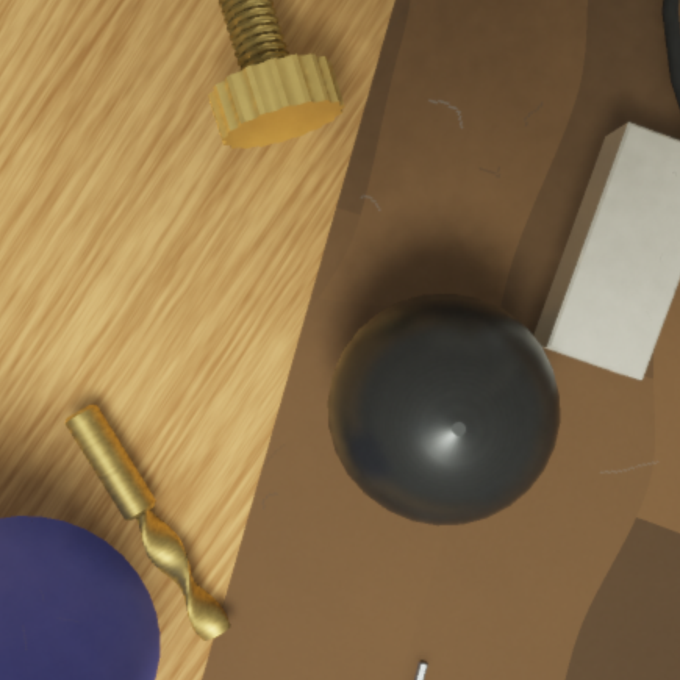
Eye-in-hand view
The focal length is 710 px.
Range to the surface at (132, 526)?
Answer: 24.4 cm
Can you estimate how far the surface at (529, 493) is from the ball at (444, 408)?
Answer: 8.6 cm
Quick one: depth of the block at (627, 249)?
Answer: 21.3 cm
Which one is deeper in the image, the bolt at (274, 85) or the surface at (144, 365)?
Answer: the surface at (144, 365)
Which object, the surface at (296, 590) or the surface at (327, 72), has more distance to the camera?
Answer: the surface at (296, 590)
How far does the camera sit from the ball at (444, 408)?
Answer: 17.3 cm
